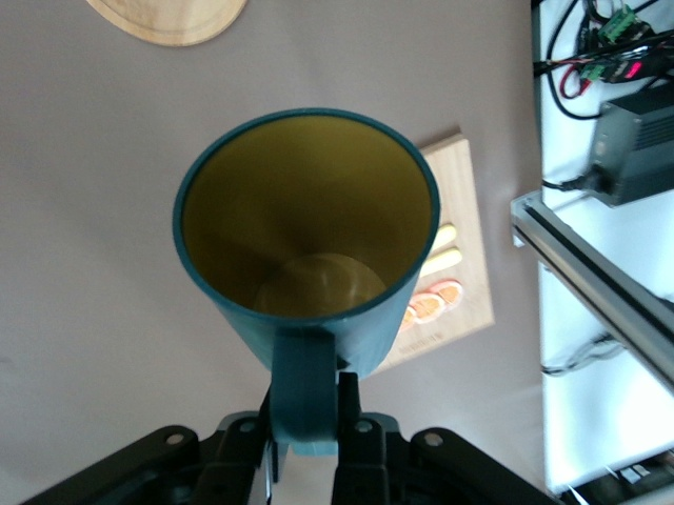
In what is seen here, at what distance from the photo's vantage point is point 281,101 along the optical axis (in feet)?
1.24

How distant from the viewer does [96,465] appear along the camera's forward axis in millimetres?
100

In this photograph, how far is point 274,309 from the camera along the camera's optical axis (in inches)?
8.05

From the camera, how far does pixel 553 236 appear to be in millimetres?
470

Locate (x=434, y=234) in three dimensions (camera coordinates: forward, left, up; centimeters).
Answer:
(12.9, -3.0, 0.7)

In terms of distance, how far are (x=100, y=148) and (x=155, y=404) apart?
15.51 inches

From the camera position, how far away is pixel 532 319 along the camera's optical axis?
0.69 meters

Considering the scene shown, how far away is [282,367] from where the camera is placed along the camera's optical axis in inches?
4.62

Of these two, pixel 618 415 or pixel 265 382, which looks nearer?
pixel 265 382

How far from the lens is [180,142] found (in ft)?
1.24

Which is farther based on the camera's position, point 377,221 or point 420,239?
point 377,221

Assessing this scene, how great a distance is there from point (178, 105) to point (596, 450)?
1400 mm

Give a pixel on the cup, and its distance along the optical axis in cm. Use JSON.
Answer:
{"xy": [305, 241], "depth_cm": 21.2}

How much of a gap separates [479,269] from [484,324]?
129 millimetres

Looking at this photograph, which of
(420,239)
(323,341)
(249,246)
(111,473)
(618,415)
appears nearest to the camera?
(111,473)

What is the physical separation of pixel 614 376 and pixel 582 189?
1.999 feet

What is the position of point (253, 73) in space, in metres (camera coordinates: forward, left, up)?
(0.357, 0.076, 0.162)

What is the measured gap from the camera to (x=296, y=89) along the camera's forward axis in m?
0.38
